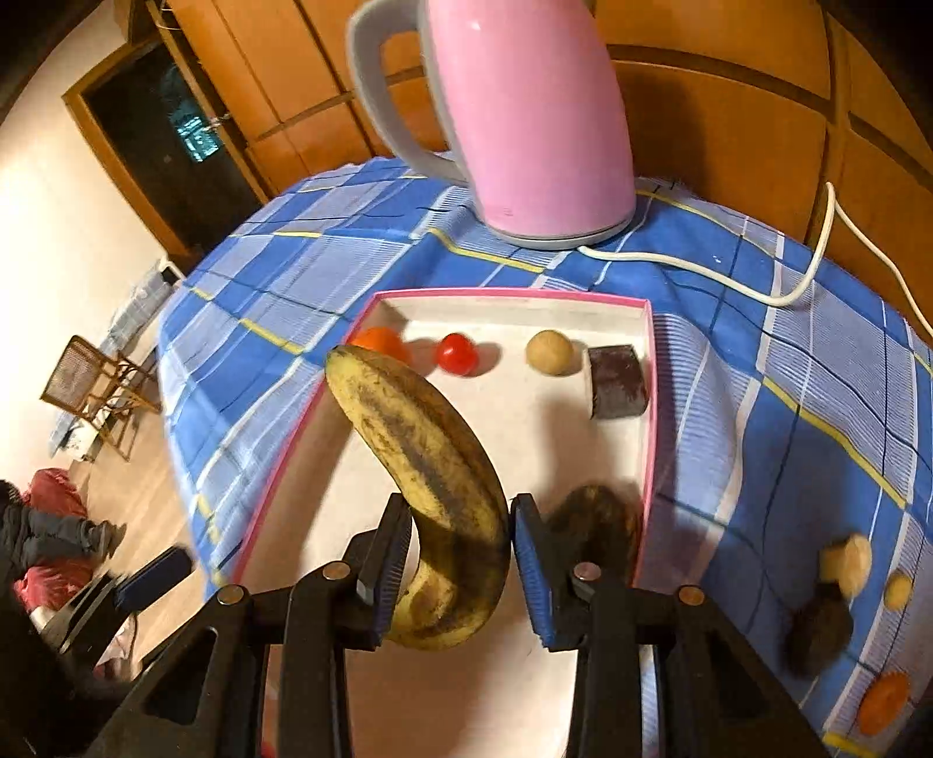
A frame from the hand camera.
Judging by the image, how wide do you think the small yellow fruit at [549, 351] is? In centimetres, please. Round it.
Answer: roughly 3cm
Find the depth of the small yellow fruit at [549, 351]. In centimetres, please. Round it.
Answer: roughly 19cm
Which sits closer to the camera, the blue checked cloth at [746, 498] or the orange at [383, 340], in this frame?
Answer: the blue checked cloth
